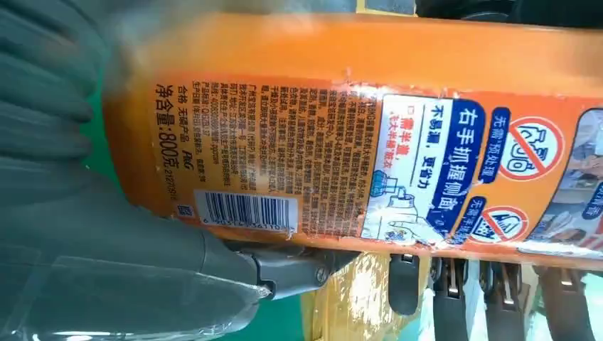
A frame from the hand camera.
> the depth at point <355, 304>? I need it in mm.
419 mm
